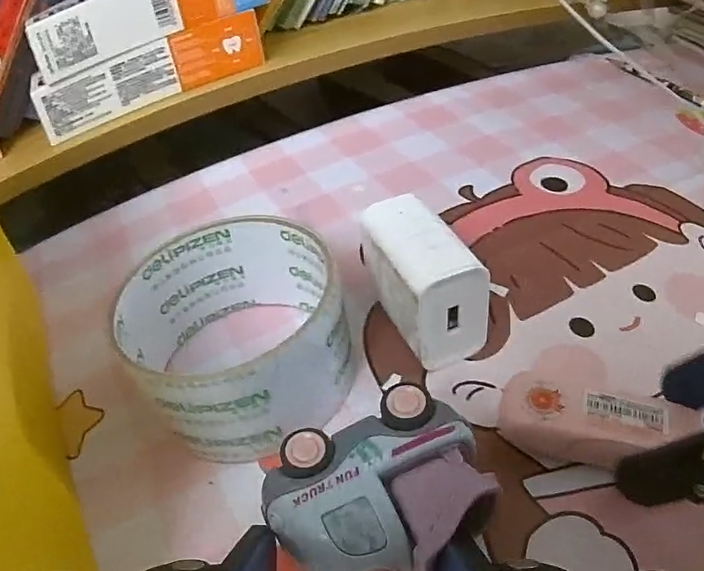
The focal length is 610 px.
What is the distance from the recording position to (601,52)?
48.4 centimetres

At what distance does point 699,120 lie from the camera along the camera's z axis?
0.353 m

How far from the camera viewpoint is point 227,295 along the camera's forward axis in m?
0.255

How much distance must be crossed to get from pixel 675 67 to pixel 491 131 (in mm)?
209

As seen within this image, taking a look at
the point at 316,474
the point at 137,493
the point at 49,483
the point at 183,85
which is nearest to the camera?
the point at 316,474

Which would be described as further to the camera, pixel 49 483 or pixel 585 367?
pixel 585 367

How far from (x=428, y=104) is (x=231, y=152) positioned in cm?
19.8

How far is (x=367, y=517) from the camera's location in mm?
134

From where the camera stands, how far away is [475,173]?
32.0 centimetres

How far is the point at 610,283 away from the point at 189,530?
0.641 ft

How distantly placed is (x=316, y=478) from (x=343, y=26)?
371 mm

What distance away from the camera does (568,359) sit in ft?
0.714

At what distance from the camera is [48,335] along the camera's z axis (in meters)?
0.272

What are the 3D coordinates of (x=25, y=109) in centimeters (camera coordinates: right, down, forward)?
(-22.3, -13.1, 36.6)

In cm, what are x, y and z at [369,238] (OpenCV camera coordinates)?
(0.6, -1.8, 22.6)

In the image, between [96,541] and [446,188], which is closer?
[96,541]

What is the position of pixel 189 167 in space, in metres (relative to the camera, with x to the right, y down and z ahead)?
(-0.136, -0.103, 0.496)

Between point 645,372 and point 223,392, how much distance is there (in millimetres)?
152

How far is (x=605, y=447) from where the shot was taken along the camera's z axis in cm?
16.9

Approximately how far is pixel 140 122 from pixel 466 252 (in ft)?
0.796

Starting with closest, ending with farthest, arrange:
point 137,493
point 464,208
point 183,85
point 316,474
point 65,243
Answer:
point 316,474 < point 137,493 < point 464,208 < point 65,243 < point 183,85

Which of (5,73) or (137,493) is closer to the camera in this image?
(137,493)

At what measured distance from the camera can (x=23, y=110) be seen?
366 millimetres
